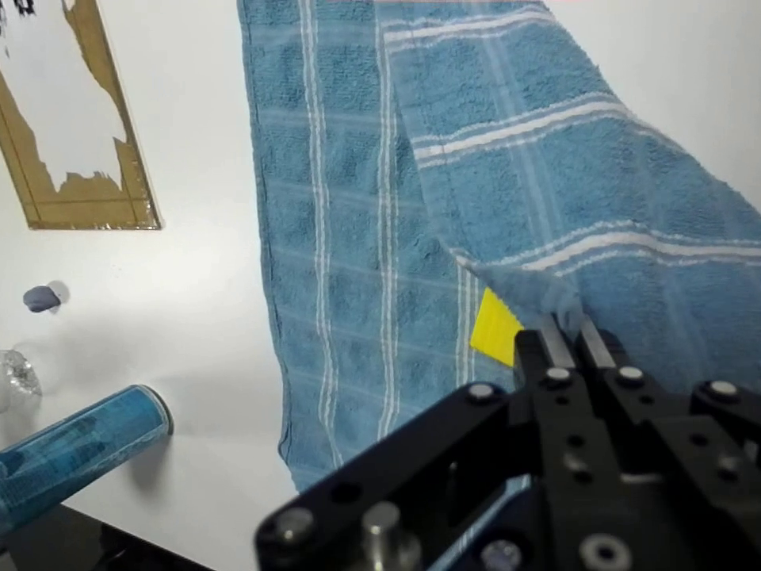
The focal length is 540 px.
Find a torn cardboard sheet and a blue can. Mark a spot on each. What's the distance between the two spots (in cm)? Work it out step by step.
Torn cardboard sheet: at (92, 208), depth ≈ 50.1 cm
Blue can: at (69, 461), depth ≈ 48.3 cm
Gap in the image plane ≈ 22.8 cm
Depth gap = 50.1 - 48.3 = 1.8 cm
Distance = √(gap in the image plane² + depth gap²) = √(22.8² + 1.8²) = 22.9 cm
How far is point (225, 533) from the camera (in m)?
0.589
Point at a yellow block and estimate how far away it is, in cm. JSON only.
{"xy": [494, 328], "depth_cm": 28.5}
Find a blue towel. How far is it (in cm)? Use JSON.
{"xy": [314, 198], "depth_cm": 37.9}
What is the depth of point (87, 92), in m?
0.450
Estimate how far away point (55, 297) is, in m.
0.581
